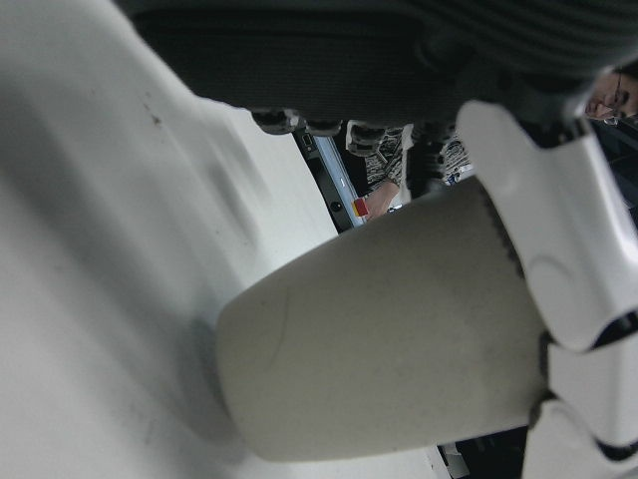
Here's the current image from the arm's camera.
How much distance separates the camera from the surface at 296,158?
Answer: 494 mm
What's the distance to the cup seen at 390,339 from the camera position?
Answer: 105 mm
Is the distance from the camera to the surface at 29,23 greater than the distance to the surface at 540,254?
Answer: yes
